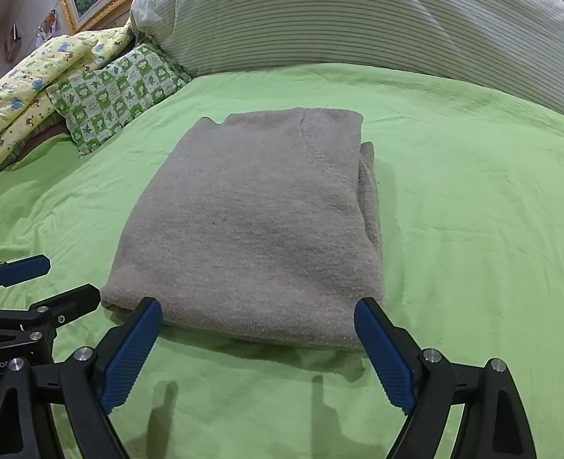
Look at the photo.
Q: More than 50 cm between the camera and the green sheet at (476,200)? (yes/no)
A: no
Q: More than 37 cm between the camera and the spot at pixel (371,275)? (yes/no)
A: no
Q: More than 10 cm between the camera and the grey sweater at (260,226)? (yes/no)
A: yes
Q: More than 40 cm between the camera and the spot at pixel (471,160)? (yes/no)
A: no
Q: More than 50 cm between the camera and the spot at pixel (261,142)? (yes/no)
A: no
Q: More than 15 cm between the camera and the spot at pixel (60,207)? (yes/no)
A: yes
